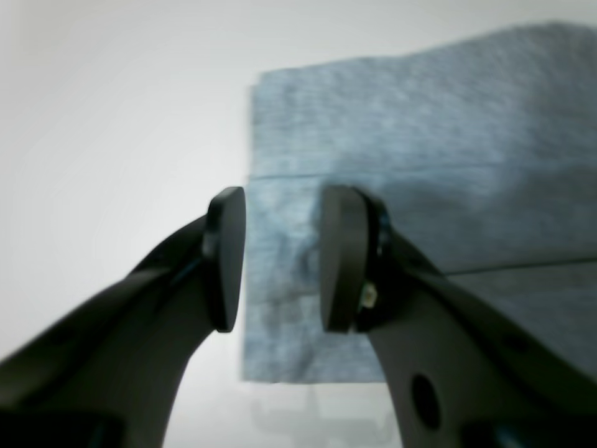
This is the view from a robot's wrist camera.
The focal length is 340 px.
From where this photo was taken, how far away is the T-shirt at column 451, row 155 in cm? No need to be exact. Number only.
19
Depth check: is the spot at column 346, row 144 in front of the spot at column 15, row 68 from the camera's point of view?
yes
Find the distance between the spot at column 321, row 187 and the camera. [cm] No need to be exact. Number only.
20
